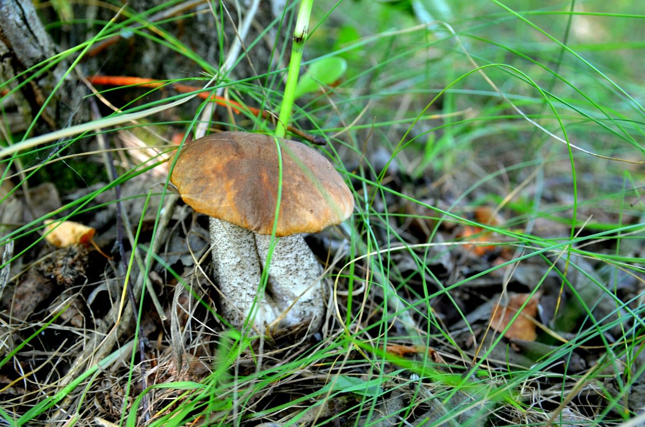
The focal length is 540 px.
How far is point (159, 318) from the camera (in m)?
0.25
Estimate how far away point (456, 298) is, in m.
0.30
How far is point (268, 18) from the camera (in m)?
0.35
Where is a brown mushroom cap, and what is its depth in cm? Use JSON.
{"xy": [254, 183], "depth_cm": 21.1}
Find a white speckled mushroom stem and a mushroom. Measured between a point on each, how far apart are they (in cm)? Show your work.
White speckled mushroom stem: pixel (238, 274), depth ≈ 25.5 cm
Mushroom: pixel (249, 222), depth ≈ 20.6 cm
Difference across the image ≈ 2.8 cm
Depth difference = 25.5 − 20.6 = 4.9 cm
Total distance = √(difference across the image² + depth difference²) = √(2.8² + 4.9²) = 5.6 cm
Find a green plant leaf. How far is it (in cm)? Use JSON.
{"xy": [320, 74], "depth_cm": 31.0}
